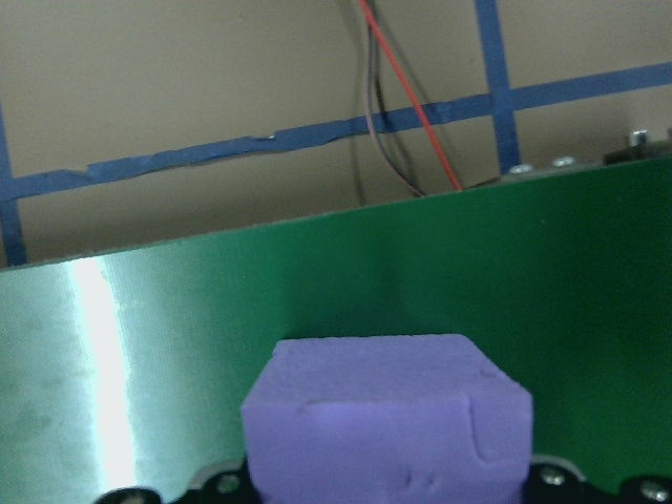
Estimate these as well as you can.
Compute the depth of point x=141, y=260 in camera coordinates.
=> about 16.4cm
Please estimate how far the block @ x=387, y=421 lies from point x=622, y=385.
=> about 10.1cm
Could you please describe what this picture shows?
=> A purple object is seen close up in front of a shiny green surface, with red and dark wires and blue lines on a beige surface behind it.
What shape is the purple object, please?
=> It is a chunky block shape with a flat top and angled, faceted sides.
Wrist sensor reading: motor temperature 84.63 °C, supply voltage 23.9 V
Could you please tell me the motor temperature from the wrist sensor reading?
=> 84.63 °C
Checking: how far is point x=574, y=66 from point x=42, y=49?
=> about 24.9cm
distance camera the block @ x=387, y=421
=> about 11.1cm
